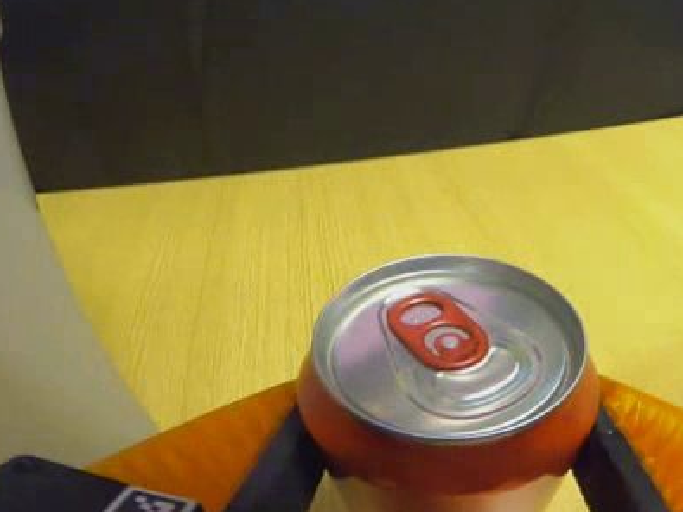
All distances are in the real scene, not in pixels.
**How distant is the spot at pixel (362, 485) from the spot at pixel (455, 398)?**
approx. 3.4 centimetres

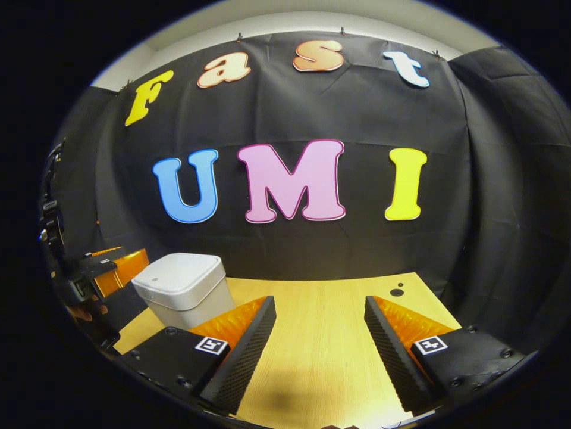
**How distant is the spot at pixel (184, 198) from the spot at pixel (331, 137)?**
approx. 60.3 centimetres

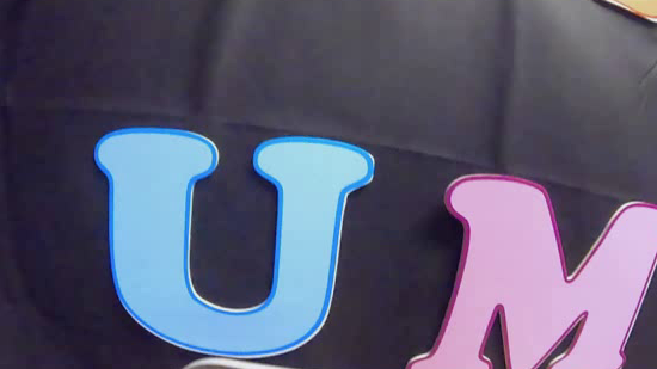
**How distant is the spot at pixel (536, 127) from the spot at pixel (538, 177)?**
approx. 6.7 centimetres

